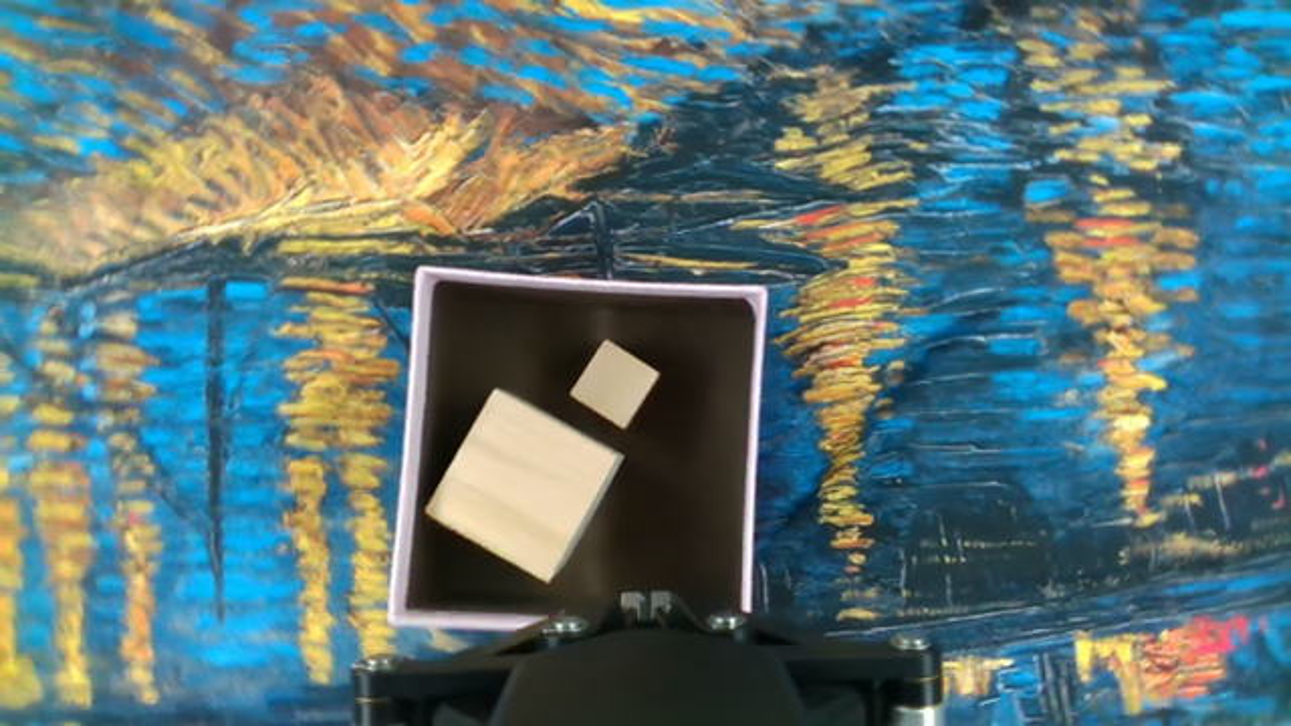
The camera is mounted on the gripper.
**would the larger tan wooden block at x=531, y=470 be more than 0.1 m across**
No.

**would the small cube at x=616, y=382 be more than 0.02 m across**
Yes.

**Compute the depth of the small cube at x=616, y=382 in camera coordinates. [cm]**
41.8

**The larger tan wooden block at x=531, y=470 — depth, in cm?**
38.9

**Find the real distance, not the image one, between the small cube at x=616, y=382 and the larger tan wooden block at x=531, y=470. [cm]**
5.9

